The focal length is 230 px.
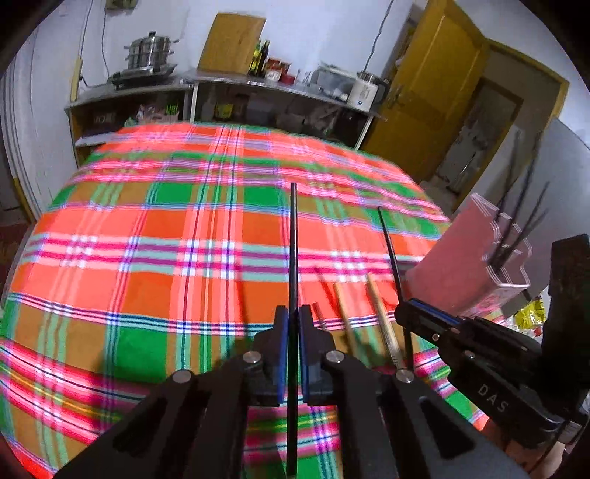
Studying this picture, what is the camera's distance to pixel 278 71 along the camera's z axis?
1057mm

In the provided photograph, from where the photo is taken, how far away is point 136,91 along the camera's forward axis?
645mm

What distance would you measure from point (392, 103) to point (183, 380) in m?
1.62

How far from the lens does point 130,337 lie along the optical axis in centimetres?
13.5

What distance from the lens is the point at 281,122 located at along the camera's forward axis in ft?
4.33

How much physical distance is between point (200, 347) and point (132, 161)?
29.2cm

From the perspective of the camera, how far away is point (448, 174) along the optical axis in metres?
2.84

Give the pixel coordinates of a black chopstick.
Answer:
[293, 236]

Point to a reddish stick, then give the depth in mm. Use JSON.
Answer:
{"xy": [319, 313], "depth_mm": 200}

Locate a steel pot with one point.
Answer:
(151, 52)

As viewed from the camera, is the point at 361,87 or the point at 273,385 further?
the point at 361,87

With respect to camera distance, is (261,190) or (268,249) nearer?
(268,249)

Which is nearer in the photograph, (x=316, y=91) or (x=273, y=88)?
(x=273, y=88)

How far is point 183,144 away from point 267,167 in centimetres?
16.5

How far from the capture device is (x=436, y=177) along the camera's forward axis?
282.6cm

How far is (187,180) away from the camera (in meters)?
0.26

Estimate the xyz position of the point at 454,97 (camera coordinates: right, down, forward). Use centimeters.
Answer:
(125.9, -121.0, 108.7)

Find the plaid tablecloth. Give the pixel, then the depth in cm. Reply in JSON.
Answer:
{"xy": [148, 240], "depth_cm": 19.2}

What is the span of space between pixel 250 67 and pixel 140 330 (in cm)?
149.3

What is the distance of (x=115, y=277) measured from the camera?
0.516 feet

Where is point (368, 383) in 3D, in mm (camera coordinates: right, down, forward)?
(26, 43, 63)
